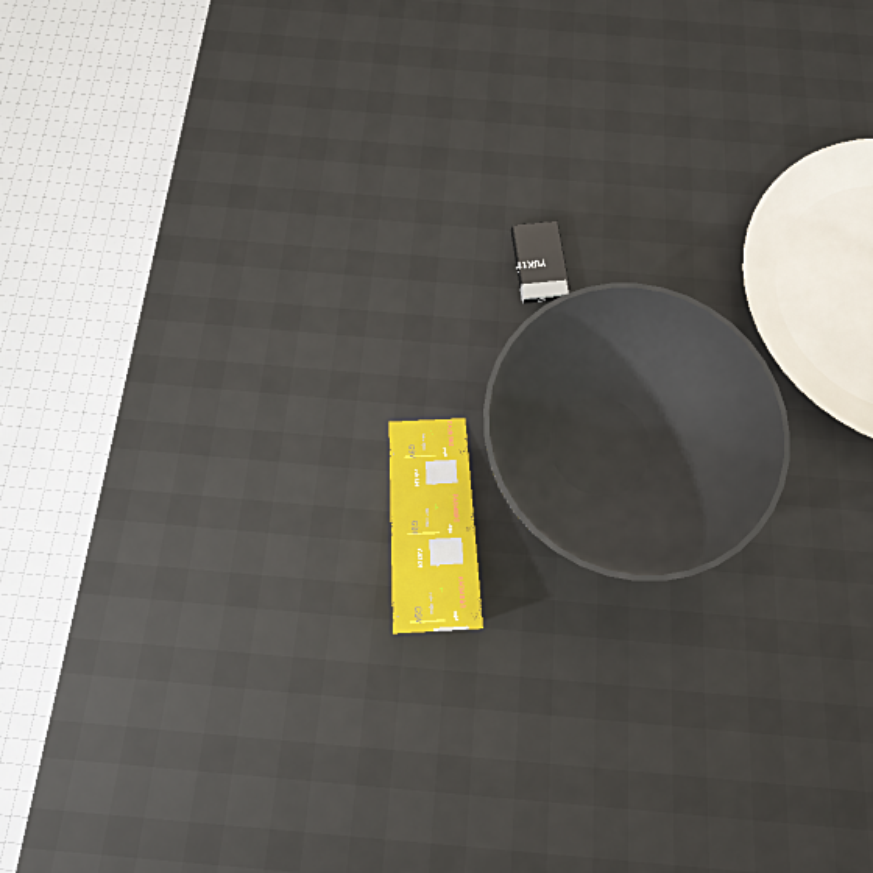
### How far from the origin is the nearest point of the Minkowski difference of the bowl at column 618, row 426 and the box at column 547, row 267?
43 millimetres

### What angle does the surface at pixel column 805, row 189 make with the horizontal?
23°

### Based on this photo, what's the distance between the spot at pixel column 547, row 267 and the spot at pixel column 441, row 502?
183 millimetres

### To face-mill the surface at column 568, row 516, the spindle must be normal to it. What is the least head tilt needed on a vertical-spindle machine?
41°

